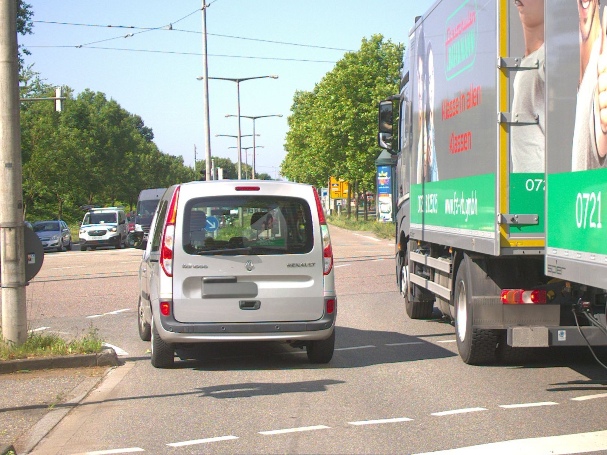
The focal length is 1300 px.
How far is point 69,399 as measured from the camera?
415 inches

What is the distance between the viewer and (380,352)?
537 inches

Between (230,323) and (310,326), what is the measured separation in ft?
2.40

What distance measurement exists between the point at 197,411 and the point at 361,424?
1293 mm

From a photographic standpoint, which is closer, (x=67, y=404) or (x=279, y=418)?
(x=279, y=418)

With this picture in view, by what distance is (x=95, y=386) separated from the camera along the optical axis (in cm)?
1127

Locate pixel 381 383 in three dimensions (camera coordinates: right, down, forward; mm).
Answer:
(695, 1379, 11569)

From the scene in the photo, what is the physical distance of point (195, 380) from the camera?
1158cm

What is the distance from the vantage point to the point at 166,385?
11366 mm

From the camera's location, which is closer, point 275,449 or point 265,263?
point 275,449

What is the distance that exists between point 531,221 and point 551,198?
0.23 meters

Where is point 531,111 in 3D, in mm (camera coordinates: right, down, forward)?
(1767, -891, 10081)

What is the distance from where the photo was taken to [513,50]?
32.2 ft

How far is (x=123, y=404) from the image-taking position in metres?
10.3

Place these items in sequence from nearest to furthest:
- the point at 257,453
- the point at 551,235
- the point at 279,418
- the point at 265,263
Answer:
the point at 257,453, the point at 279,418, the point at 551,235, the point at 265,263

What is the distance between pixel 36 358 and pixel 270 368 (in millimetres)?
2205

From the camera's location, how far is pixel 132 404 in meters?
10.2

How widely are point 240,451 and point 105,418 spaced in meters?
1.64

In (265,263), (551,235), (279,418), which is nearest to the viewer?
(279,418)

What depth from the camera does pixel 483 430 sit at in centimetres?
894

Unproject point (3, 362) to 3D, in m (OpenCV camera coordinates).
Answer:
(-2.79, 1.24, 12.07)

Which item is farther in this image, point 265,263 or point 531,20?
point 265,263

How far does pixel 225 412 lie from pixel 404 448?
1822 millimetres
